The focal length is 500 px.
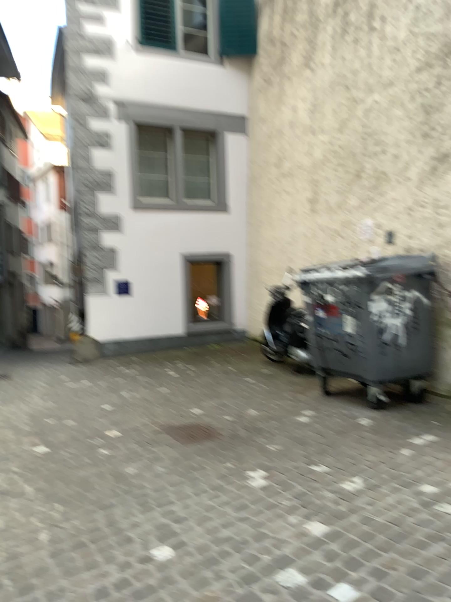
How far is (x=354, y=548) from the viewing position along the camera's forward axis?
229cm

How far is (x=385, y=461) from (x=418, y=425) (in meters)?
0.81

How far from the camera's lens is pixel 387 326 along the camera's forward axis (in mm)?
4285

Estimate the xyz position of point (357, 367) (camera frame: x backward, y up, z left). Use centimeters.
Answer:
(-452, -66, -120)

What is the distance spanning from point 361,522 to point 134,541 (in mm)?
1175

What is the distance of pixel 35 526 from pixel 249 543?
4.28 ft

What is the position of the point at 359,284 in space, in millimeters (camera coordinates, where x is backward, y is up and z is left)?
(-4379, 87, -1187)

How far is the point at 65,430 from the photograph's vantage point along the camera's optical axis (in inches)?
172

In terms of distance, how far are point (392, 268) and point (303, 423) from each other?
1.54m

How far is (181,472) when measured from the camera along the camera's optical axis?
3.39 m

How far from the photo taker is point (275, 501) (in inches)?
112

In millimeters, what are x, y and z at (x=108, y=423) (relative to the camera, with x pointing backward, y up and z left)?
(-4562, -1180, 1067)

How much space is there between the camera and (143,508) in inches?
116

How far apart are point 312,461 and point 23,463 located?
2129 millimetres

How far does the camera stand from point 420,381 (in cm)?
433

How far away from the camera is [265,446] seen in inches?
148

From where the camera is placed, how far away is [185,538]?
2525 millimetres
